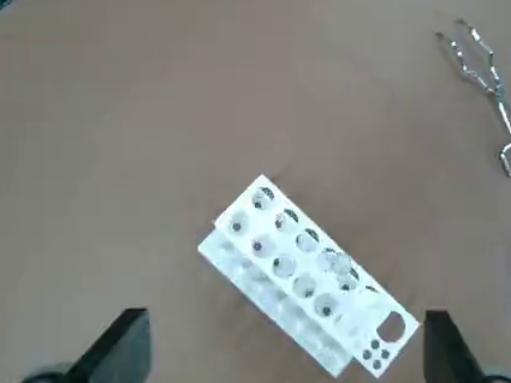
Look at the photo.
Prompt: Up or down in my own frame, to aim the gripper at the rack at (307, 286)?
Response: Down.

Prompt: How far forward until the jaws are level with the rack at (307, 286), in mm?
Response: 293 millimeters.

